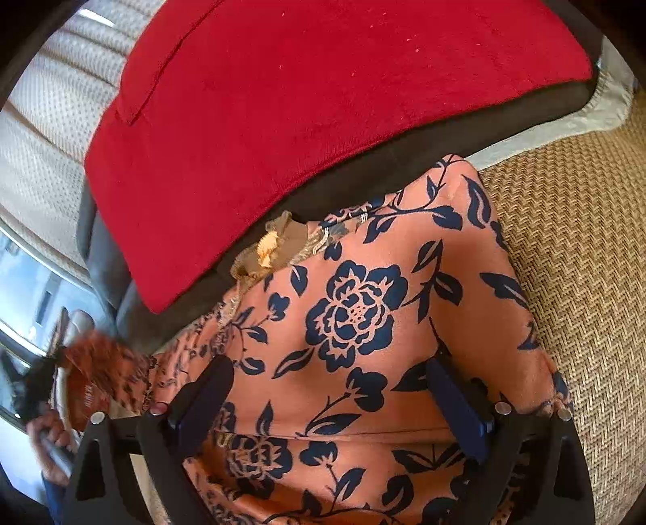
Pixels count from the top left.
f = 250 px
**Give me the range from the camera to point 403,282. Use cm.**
12.4

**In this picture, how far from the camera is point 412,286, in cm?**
12.0

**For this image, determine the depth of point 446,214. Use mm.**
121

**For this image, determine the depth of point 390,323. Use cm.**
12.0

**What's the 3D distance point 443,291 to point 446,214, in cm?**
4.4

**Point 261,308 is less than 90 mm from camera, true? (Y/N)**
N

